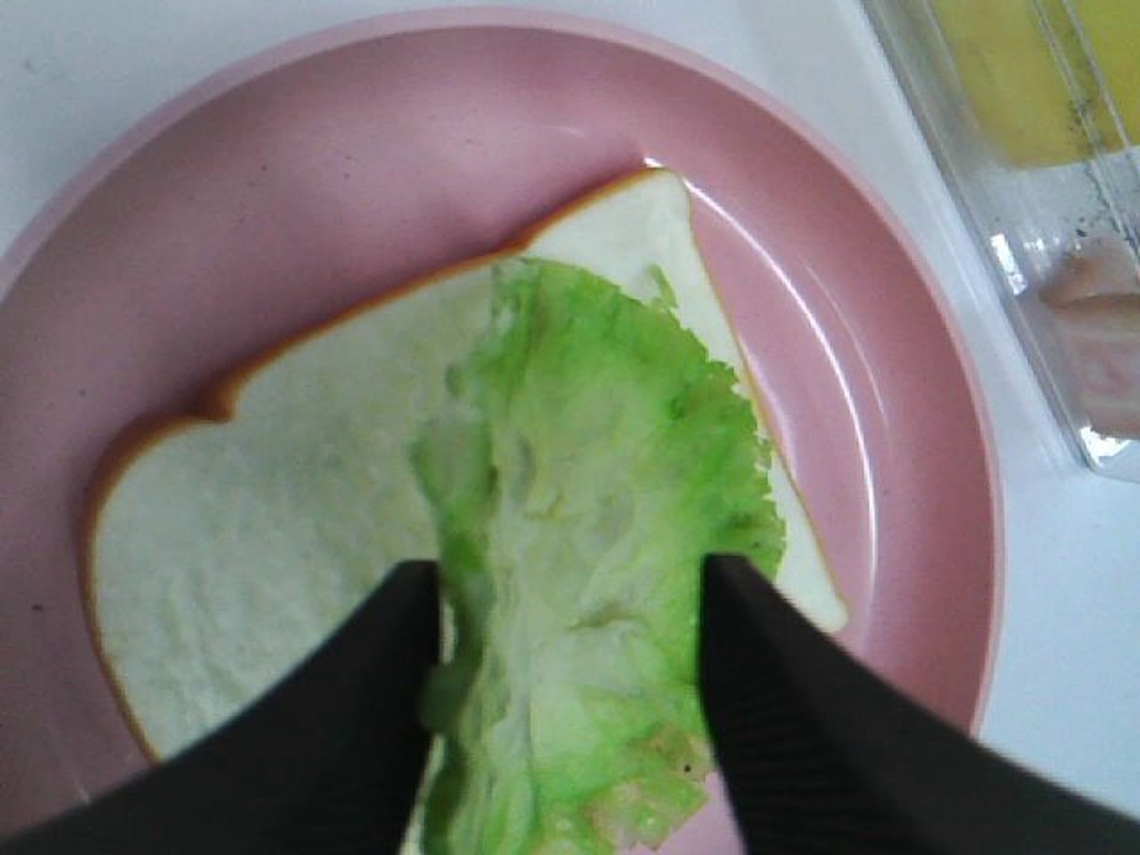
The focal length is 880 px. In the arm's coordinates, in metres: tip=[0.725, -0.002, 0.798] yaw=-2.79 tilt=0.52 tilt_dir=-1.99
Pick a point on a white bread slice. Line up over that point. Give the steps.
White bread slice: pixel (269, 517)
Spot straight below the gripper: (481, 565)
Offset right in the picture ≈ -0.036 m
Offset up in the picture ≈ 0.010 m
Picture right, in the arm's axes = (cos(yaw), sin(yaw)) = (cos(-2.79), sin(-2.79)) = (-0.939, -0.344)
Picture up, in the arm's axes = (-sin(yaw), cos(yaw)) = (0.344, -0.939)
Move = offset right · picture right + offset up · picture up = -0.036 · (-0.939, -0.344) + 0.010 · (0.344, -0.939) = (0.037, 0.003) m
Target = tip + move = (0.725, -0.002) + (0.037, 0.003) = (0.762, 0.001) m
Length of the move = √(0.037² + 0.003²) = 0.037 m
Lined up before the move (within 0.02 m)? 0.037 ≥ 0.02, so no
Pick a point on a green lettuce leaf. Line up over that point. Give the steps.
Green lettuce leaf: pixel (588, 537)
Spot straight below the gripper: (481, 565)
Offset right in the picture ≈ 0.022 m
Offset up in the picture ≈ 0.004 m
Picture right, in the arm's axes = (cos(yaw), sin(yaw)) = (cos(-2.79), sin(-2.79)) = (-0.939, -0.344)
Picture up, in the arm's axes = (-sin(yaw), cos(yaw)) = (0.344, -0.939)
Move = offset right · picture right + offset up · picture up = 0.022 · (-0.939, -0.344) + 0.004 · (0.344, -0.939) = (-0.019, -0.011) m
Target = tip + move = (0.725, -0.002) + (-0.019, -0.011) = (0.706, -0.013) m
Length of the move = √((-0.019)² + (-0.011)²) = 0.022 m
Lined up before the move (within 0.02 m)? 0.022 ≥ 0.02, so no
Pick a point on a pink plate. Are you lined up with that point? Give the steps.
Pink plate: pixel (358, 179)
Spot straight below the gripper: (481, 565)
Offset right in the picture ≈ -0.018 m
Offset up in the picture ≈ 0.072 m
Picture right, in the arm's axes = (cos(yaw), sin(yaw)) = (cos(-2.79), sin(-2.79)) = (-0.939, -0.344)
Picture up, in the arm's axes = (-sin(yaw), cos(yaw)) = (0.344, -0.939)
Move = offset right · picture right + offset up · picture up = -0.018 · (-0.939, -0.344) + 0.072 · (0.344, -0.939) = (0.042, -0.061) m
Target = tip + move = (0.725, -0.002) + (0.042, -0.061) = (0.767, -0.063) m
Length of the move = √(0.042² + (-0.061)²) = 0.074 m
Lined up (within 0.02 m)? 0.074 ≥ 0.02, so no
